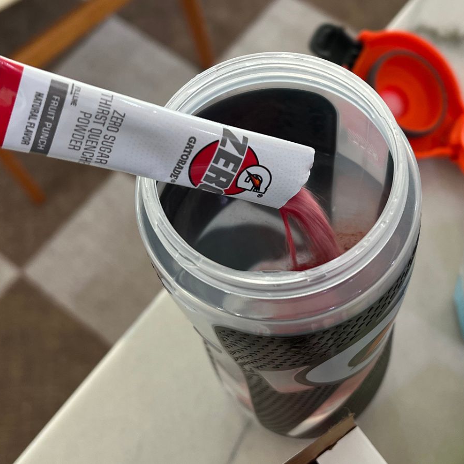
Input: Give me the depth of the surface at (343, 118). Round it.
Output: 0.31 m
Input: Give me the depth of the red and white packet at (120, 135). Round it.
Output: 0.26 m
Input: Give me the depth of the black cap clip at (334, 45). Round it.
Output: 0.41 m
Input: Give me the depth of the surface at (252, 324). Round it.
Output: 0.27 m
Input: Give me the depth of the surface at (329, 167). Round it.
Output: 0.33 m
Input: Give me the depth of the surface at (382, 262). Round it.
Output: 0.27 m
